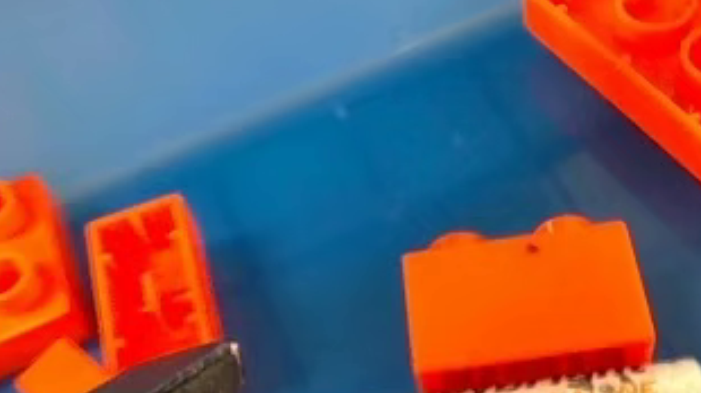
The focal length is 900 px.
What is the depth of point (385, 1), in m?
0.174
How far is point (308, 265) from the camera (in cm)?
16.4
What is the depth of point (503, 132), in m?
0.172
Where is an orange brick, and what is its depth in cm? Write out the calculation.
Position in the image: (530, 301)
Edge pixels: (407, 319), (642, 284)
Size in the image = sqrt((642 - 407)**2 + (319 - 284)**2) = 238 px
True size ~ 3.5 cm
Distance = focal length * true size / size in the image = 900 * 3.5 / 238 = 13.2 cm
